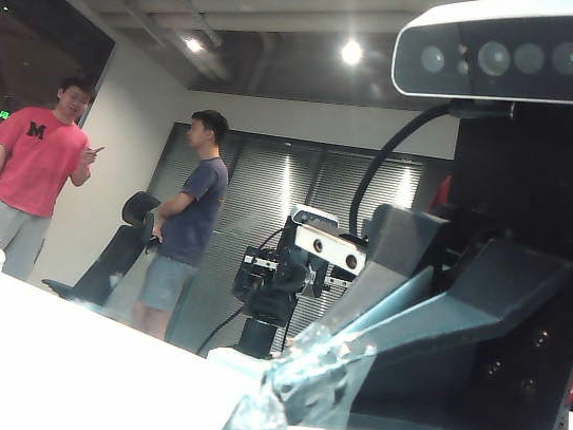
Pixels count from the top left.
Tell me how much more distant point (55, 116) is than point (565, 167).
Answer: 232.7 cm
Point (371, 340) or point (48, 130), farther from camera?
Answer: point (48, 130)
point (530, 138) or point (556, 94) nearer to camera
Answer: point (556, 94)
